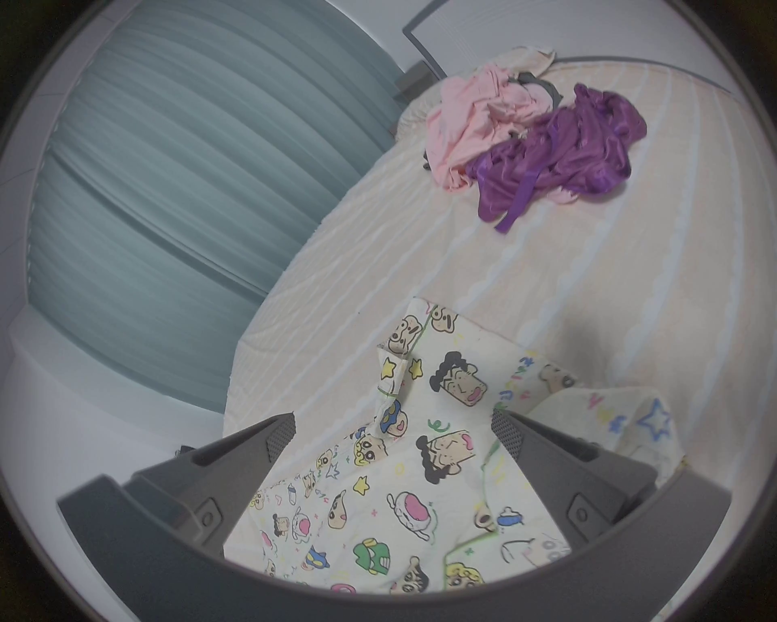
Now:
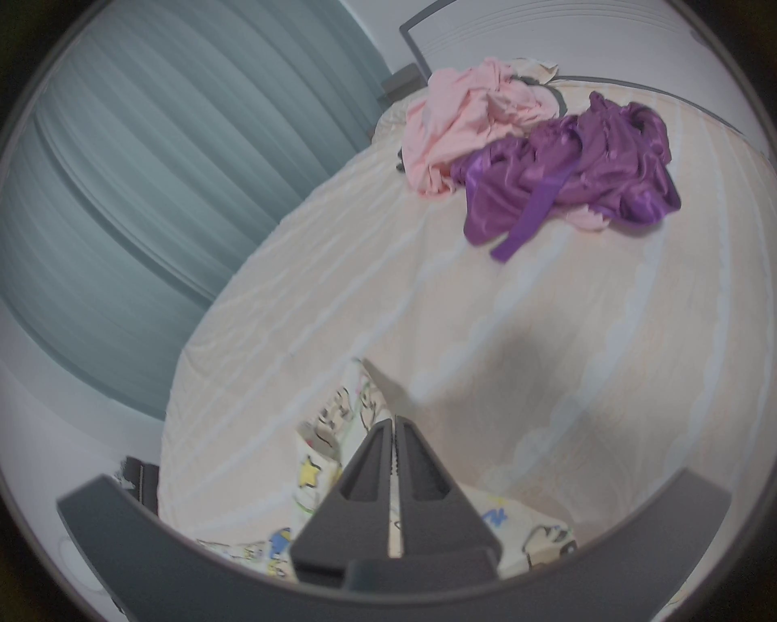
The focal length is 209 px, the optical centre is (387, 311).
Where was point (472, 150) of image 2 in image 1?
[480, 152]
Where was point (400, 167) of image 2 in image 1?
[426, 166]
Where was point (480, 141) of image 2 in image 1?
[486, 145]
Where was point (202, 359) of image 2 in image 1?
[265, 342]
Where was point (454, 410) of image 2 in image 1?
[478, 318]
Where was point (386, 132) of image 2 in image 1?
[408, 131]
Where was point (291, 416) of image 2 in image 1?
[364, 351]
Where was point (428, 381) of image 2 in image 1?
[461, 305]
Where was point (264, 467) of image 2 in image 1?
[341, 395]
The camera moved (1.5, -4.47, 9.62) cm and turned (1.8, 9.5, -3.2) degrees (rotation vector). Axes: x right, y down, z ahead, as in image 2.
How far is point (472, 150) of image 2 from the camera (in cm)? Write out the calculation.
Match in image 1: (480, 152)
Lens distortion: too large to triangulate
Depth by eye: about 20.4 cm
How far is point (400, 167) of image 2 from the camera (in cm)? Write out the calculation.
Match in image 1: (426, 166)
Lens distortion: too large to triangulate
Depth by eye: about 38.4 cm
